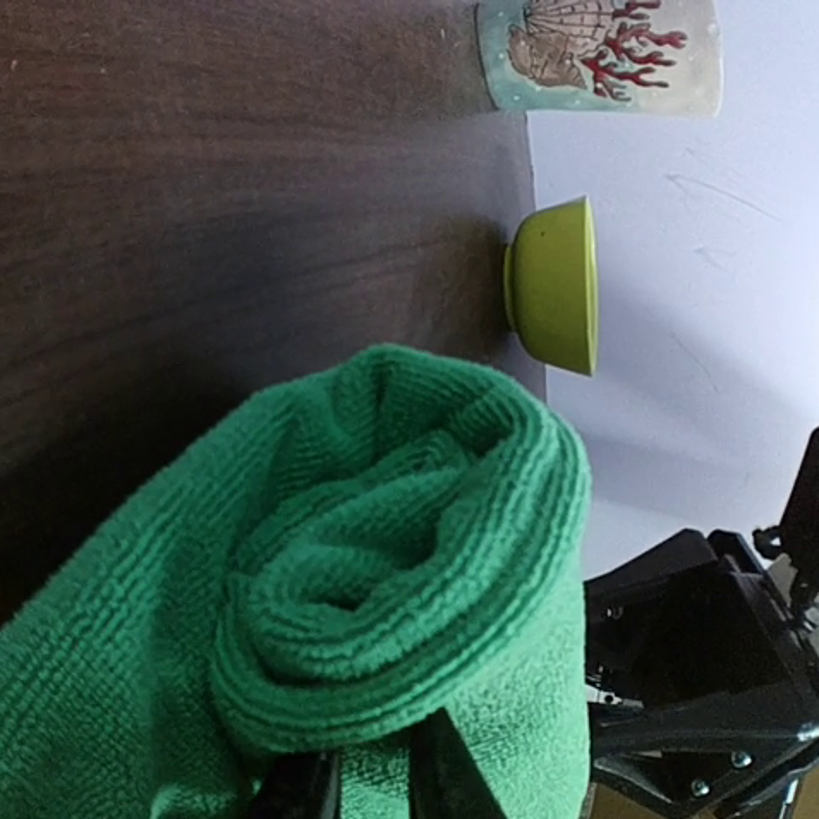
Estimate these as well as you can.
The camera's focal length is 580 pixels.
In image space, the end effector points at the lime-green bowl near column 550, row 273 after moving up.
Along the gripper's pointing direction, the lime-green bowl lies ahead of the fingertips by 25 centimetres.
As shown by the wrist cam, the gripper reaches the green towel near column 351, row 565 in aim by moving up.
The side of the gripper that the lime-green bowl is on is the right.
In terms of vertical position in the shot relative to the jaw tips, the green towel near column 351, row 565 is further up.
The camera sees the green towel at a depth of 7 centimetres.
